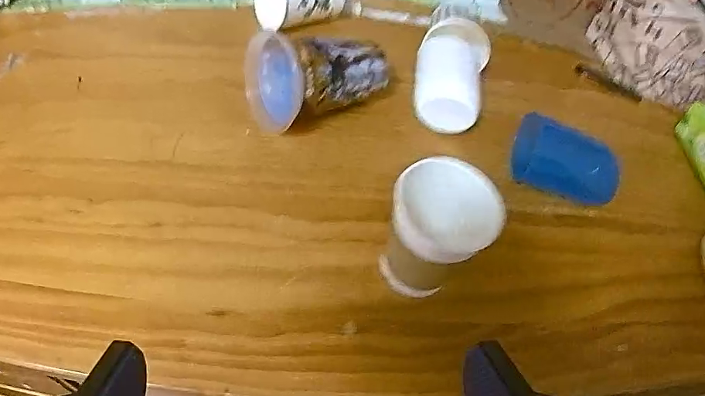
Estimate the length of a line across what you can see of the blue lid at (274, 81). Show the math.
True span: about 8.6 cm
Edge pixels: (271, 32), (278, 132)
Span in the image = sqrt((278 - 271)^2 + (132 - 32)^2) = 100 px
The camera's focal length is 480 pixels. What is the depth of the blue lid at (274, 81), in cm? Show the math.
Distance from the camera = focal length * true span / span in the image = 480 * 8.6 / 100 = 41.3 cm
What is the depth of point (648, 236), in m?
0.389
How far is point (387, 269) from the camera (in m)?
0.336
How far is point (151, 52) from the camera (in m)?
0.468
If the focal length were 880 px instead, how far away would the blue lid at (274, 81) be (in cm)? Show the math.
Distance from the camera = focal length * true span / span in the image = 880 * 8.6 / 100 = 75.7 cm
